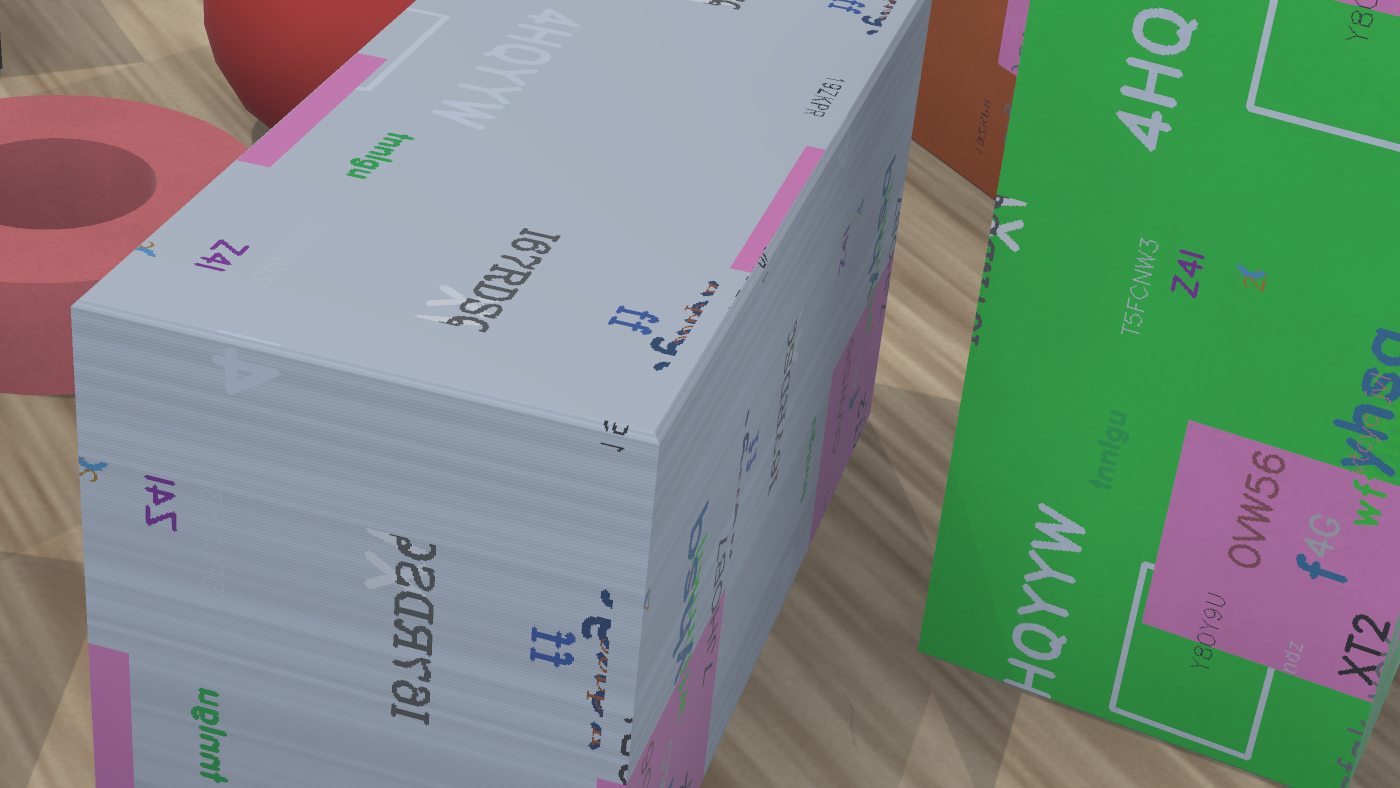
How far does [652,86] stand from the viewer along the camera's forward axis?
293 mm

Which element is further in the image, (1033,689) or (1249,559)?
(1033,689)

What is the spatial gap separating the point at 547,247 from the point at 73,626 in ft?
0.315

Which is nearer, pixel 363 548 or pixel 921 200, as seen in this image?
pixel 363 548

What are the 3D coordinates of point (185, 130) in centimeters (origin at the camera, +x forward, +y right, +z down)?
(39.3, -8.5, -4.3)

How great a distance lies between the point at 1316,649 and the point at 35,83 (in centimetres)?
26.9

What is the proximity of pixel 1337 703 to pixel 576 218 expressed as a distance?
113 millimetres

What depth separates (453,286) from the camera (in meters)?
0.245

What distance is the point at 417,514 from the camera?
9.31 inches

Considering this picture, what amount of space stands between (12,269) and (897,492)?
0.134 metres

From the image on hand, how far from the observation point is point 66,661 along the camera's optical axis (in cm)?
30.2

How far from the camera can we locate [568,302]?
0.802 feet

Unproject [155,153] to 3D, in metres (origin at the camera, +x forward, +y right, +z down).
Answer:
(0.384, -0.088, -0.039)

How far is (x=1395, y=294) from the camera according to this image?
26.7 cm

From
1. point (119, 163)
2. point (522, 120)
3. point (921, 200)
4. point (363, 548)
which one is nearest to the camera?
point (363, 548)

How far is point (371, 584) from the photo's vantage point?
243 mm

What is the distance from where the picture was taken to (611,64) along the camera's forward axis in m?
0.298

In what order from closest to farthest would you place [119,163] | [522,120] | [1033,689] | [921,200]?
[522,120] < [1033,689] < [119,163] < [921,200]

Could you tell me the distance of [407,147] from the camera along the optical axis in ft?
0.893

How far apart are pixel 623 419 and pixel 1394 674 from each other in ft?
0.473

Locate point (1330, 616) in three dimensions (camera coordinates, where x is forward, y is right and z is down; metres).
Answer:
(0.288, 0.076, 0.027)

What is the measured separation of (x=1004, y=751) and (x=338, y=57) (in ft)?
0.559

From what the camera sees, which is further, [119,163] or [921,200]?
[921,200]
